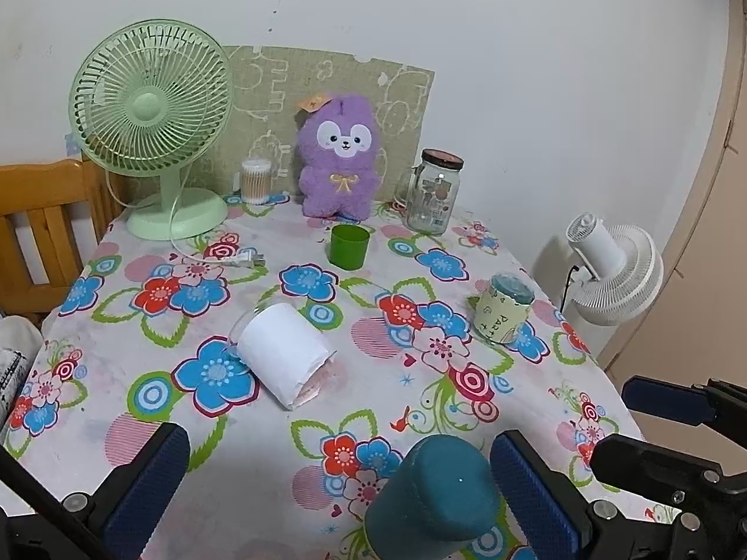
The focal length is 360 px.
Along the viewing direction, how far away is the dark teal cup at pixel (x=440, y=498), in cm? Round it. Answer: 16 centimeters
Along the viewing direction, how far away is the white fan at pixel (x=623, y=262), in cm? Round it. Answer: 67 centimeters
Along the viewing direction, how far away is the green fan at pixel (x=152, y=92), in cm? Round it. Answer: 32 centimeters
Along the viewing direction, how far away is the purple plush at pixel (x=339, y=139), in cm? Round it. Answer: 54 centimeters
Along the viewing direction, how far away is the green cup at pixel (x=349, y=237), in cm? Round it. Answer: 50 centimeters
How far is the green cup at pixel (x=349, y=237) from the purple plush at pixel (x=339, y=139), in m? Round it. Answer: 0.18 meters
